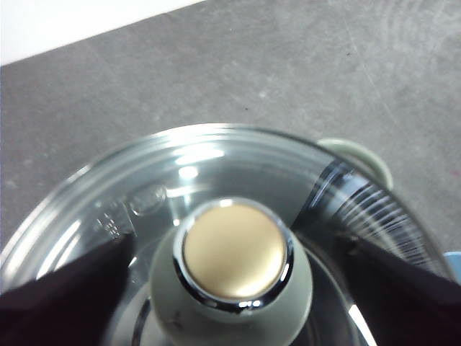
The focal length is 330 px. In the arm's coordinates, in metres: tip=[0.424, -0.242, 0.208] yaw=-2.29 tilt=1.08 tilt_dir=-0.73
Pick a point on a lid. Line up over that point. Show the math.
Lid: at (140, 191)
Spot straight below the gripper: (235, 239)
Offset right in the picture ~ -0.062 m
Offset up in the picture ~ 0.066 m
Picture right, in the arm's axes = (cos(yaw), sin(yaw)) = (cos(-2.29), sin(-2.29)) = (-0.659, -0.752)
Picture up, in the arm's axes = (-sin(yaw), cos(yaw)) = (0.752, -0.659)
Move = offset right * picture right + offset up * picture up = -0.062 * (-0.659, -0.752) + 0.066 * (0.752, -0.659) = (0.090, 0.003) m
New position = tip + move = (0.424, -0.242) + (0.090, 0.003) = (0.514, -0.239) m
Distance to move = sqrt(0.090**2 + 0.003**2) = 0.090 m
Lined up before moving (within 0.02 m)? 0.090 >= 0.02, so no
